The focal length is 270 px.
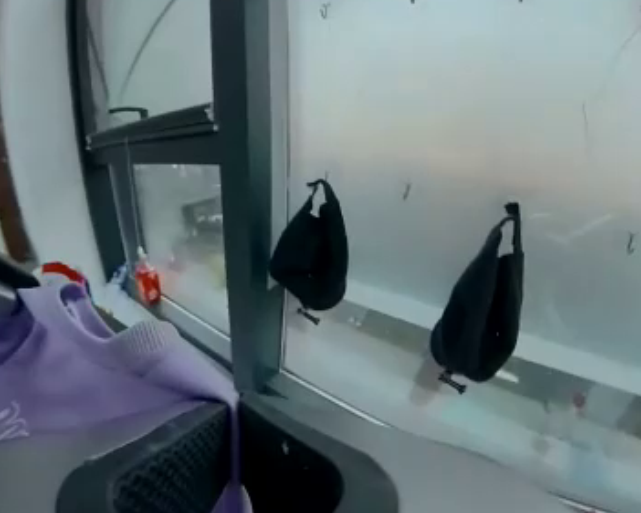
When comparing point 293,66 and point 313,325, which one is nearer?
point 293,66

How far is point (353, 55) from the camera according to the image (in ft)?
1.326

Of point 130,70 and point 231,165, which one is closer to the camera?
point 231,165

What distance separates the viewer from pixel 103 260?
3.324ft

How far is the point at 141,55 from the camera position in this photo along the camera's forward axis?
1.880 ft

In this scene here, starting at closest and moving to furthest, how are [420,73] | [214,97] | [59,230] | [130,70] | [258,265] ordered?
[420,73] < [214,97] < [258,265] < [130,70] < [59,230]

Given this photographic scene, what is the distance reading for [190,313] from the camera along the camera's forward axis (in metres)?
0.937

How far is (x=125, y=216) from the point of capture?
100.1 centimetres

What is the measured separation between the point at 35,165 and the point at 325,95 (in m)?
1.113

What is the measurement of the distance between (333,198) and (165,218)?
622mm

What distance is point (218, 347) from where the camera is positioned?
0.809 metres

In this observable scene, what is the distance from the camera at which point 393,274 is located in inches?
19.88

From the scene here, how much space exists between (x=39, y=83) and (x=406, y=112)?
4.105 ft

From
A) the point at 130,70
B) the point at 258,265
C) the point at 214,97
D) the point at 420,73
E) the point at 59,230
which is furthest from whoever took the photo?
the point at 59,230

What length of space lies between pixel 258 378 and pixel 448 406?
0.459 metres

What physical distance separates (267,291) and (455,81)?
1.668 feet

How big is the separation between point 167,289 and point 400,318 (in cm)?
88.9

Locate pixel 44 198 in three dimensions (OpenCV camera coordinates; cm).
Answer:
(-107.5, -25.4, 73.6)

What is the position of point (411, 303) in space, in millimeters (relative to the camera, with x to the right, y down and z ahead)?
(165, 83, 505)

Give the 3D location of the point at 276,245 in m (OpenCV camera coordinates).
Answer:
(-0.084, -0.022, 0.536)

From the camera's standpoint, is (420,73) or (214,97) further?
(214,97)

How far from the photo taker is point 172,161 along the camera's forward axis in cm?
59.6

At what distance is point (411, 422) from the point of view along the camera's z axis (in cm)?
62.1
